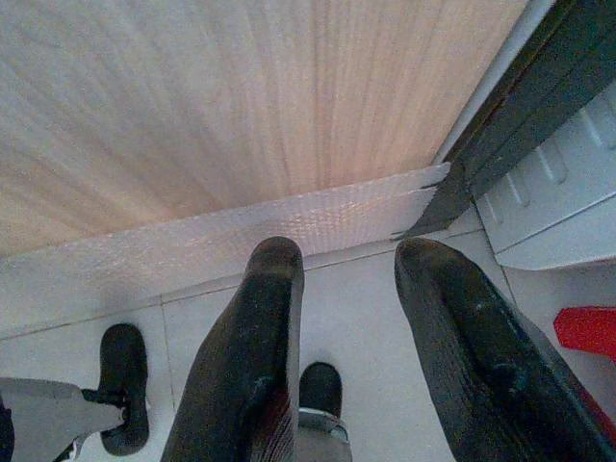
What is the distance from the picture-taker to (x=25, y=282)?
0.454 m

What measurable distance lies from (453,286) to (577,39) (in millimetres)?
254

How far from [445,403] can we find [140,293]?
61.9cm

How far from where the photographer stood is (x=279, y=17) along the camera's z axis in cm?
18.8

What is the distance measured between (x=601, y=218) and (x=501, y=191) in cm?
17.2

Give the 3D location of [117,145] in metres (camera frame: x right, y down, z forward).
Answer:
(-0.127, -0.052, 0.257)

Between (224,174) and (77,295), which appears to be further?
(77,295)

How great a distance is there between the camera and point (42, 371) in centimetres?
65.0

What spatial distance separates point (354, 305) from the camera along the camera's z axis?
26.13 inches

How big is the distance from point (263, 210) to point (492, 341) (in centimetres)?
36.4

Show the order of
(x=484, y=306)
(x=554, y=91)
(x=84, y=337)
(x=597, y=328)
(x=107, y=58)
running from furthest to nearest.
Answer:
(x=84, y=337), (x=597, y=328), (x=554, y=91), (x=107, y=58), (x=484, y=306)

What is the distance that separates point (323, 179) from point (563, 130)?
255mm

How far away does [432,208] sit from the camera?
53.4 centimetres

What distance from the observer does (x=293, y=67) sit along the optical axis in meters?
0.223

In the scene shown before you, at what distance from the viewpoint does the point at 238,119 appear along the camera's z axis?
0.259 m

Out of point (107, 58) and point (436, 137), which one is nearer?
point (107, 58)

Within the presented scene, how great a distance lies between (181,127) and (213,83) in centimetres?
4.7

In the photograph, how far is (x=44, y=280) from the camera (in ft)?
1.509

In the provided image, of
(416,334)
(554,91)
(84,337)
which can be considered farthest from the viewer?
(84,337)

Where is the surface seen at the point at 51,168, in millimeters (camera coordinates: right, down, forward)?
(-179, -38, 267)

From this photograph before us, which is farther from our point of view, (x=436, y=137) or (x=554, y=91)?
(x=436, y=137)

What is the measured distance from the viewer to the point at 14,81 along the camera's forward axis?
189 millimetres

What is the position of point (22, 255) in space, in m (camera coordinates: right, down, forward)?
(-0.294, 0.034, 0.393)
